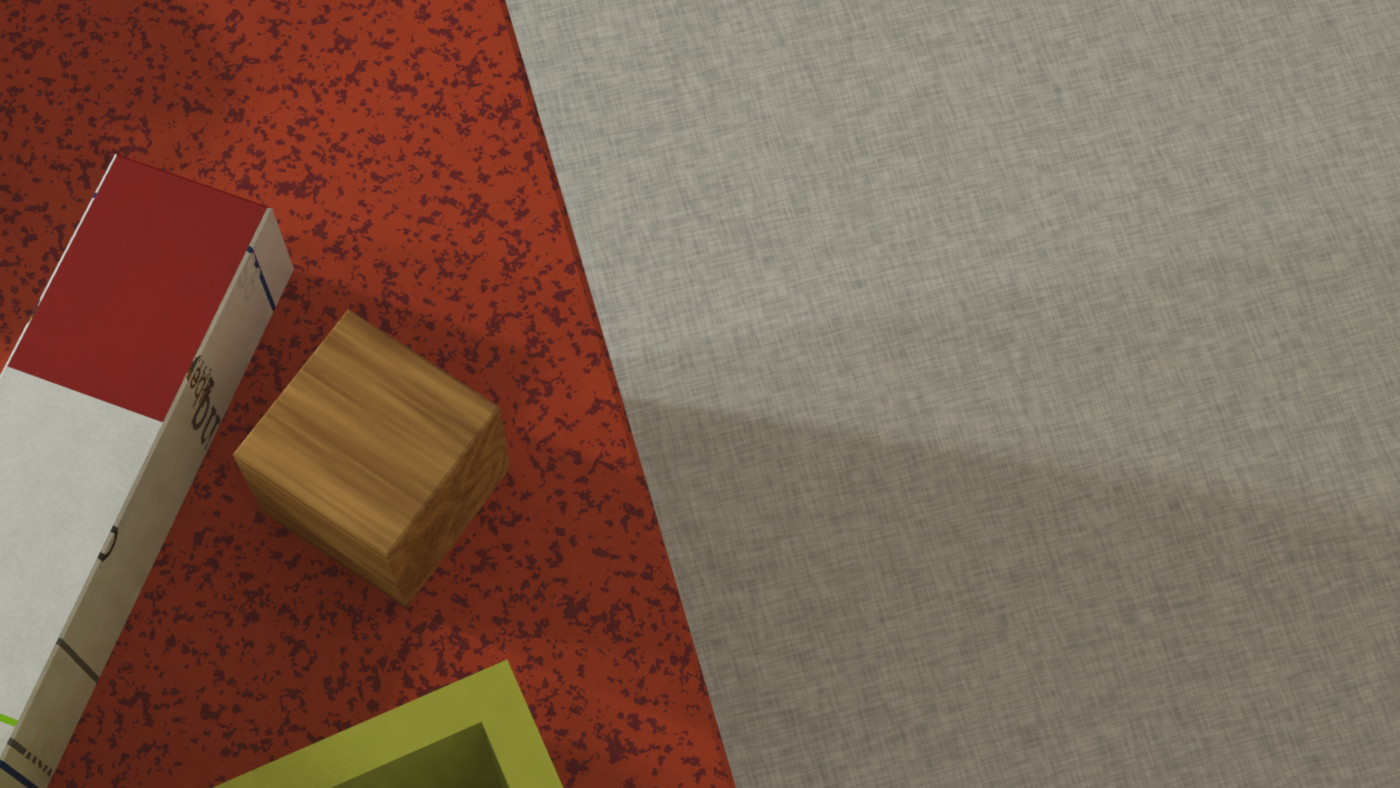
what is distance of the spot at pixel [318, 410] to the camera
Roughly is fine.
20 inches
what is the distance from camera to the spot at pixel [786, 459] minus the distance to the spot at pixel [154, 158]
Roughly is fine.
36 inches
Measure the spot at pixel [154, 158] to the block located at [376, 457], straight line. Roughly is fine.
5 inches
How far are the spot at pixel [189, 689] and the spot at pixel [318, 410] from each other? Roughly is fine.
3 inches
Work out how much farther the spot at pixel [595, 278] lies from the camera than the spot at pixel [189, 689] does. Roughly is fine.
40 inches
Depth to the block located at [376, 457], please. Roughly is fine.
20 inches
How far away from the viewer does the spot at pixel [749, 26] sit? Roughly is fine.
64 inches
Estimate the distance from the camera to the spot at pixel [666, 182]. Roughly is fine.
62 inches
